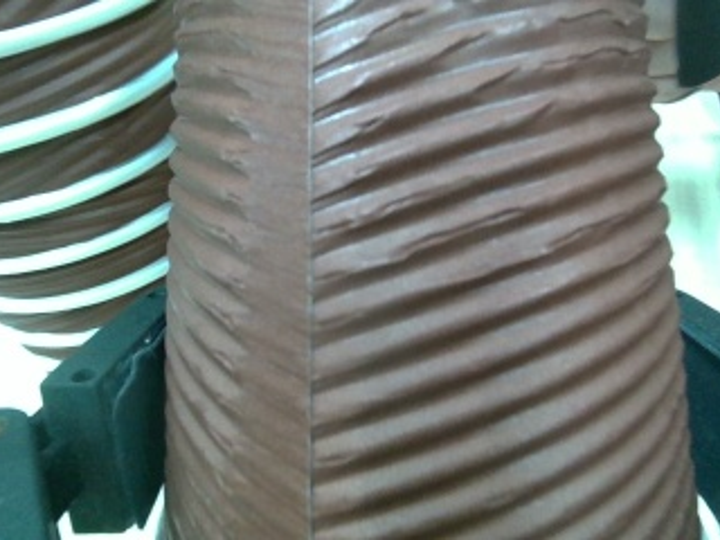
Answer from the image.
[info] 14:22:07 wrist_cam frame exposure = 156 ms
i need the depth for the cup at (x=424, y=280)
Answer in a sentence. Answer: Along the camera's viewing axis, the cup at (x=424, y=280) is 49 mm out.
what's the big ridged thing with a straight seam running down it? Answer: it looks like a brown ripple-wall paper cup.
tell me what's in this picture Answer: a close-up of a brown ridged paper cup between dark gripper jaws, with a brown and white striped object to the left and a bright background.
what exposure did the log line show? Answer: the log shows an exposure of 156 ms.
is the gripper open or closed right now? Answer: open, with its jaws spread apart
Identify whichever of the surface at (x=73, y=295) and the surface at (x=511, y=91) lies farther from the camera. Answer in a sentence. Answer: Comparing how far the surface at (x=73, y=295) and the surface at (x=511, y=91) are from the camera, the farther is the surface at (x=73, y=295).
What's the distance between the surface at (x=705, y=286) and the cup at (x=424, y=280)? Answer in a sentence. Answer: The direct distance between the surface at (x=705, y=286) and the cup at (x=424, y=280) works out to 226 mm.
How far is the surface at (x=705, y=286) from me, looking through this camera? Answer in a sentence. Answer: The photo places the surface at (x=705, y=286) at a depth of 218 mm.
